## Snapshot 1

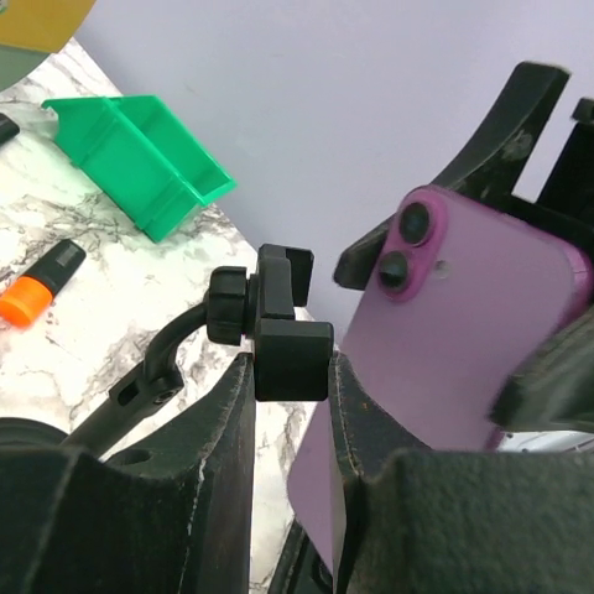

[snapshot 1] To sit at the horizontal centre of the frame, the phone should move left.
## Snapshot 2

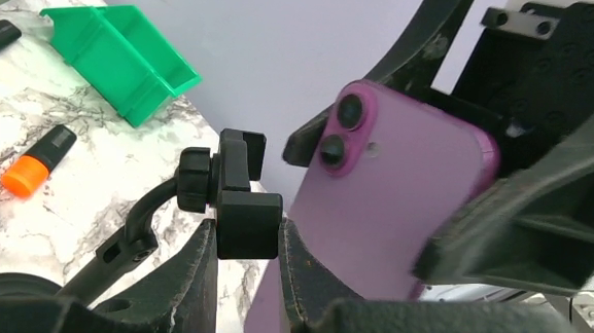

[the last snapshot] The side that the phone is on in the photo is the right.
